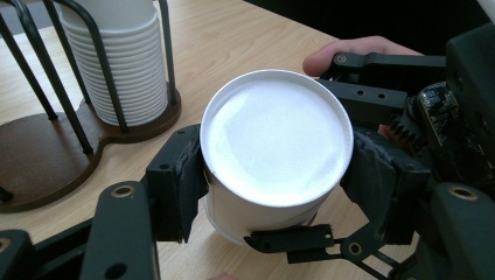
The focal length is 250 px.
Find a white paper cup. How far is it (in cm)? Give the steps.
Position in the image: (277, 130)
Edges: (205, 160), (351, 150)
Apparent span = sqrt((351 - 205)^2 + (160 - 150)^2) = 146 px
Actual span: about 5.0 cm
Distance = focal length * actual span / apparent span = 250 * 5.0 / 146 = 8.6 cm
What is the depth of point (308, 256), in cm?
11.5
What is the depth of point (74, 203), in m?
0.209
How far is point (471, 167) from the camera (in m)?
0.096
